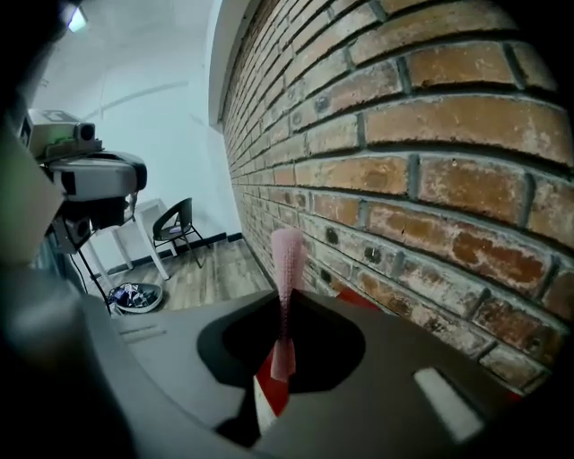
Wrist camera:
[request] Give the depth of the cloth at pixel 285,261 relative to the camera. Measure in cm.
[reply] 10.4cm
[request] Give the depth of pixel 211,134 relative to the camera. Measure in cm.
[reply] 127.6cm
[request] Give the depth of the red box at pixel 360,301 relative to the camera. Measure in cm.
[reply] 18.2cm
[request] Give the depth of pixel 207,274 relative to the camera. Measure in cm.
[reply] 110.2cm
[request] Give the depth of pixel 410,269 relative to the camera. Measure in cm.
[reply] 13.3cm
